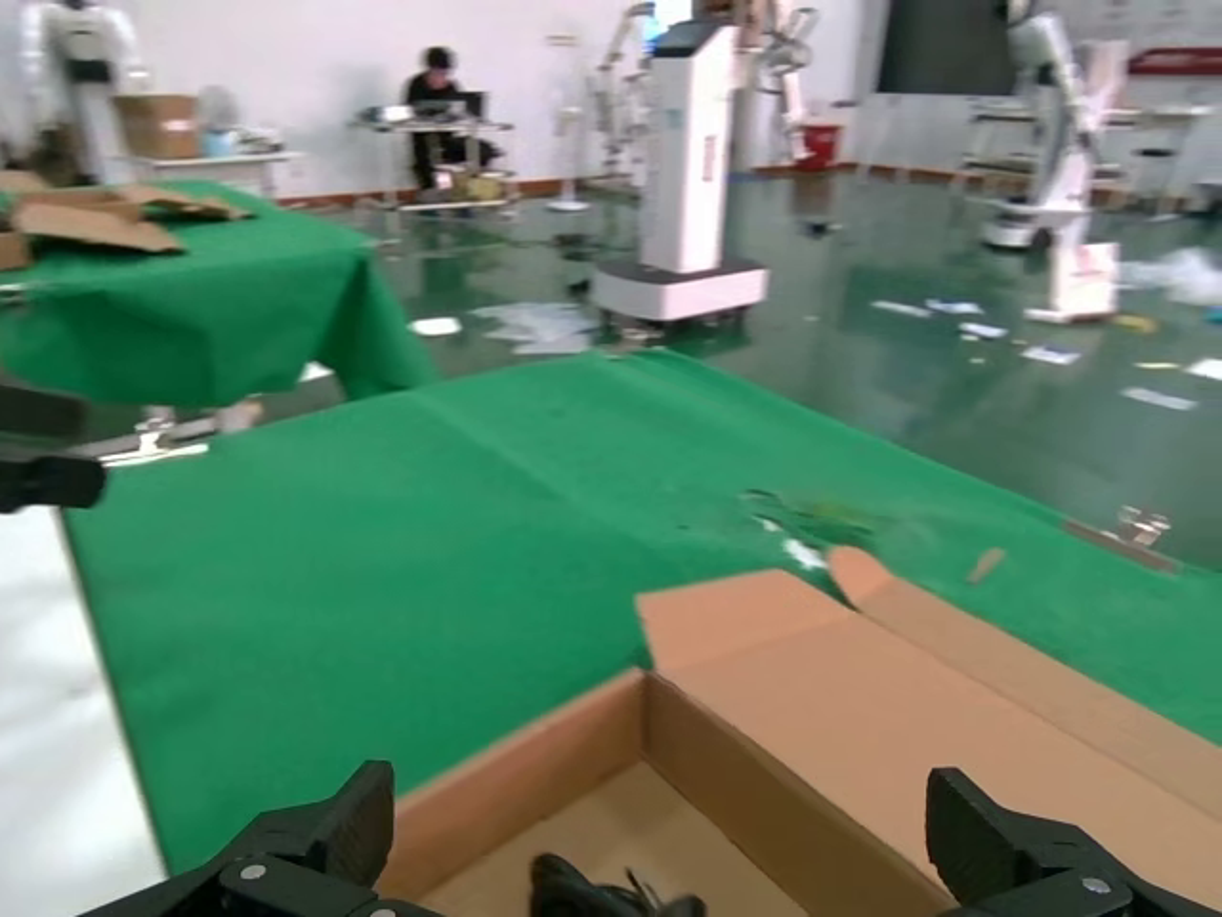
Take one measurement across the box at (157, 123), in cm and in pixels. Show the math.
Actual span ≈ 28.4 cm
Opposite edges: (156, 96), (160, 158)
Apparent span = √((160 - 156)² + (158 - 96)²) = 62 px
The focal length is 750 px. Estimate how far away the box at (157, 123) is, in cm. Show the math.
Distance from the camera = focal length · actual span / apparent span = 750 · 28.4 / 62 = 343.5 cm
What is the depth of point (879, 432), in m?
2.423
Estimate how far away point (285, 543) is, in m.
0.494
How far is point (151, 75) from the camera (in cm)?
421.1
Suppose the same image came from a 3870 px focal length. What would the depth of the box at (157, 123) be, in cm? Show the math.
Distance from the camera = focal length · actual span / apparent span = 3870 · 28.4 / 62 = 1772.7 cm
